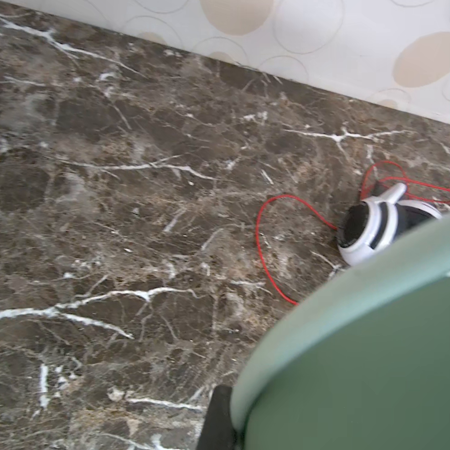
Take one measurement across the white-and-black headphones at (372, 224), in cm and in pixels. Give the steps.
Actual span ≈ 12.6 cm
Edge pixels: (338, 244), (417, 199)
Span in pixels = √((417 - 338)² + (244 - 199)²) = 91 px
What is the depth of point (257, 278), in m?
0.419
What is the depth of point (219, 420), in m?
0.080
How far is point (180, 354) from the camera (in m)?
0.364
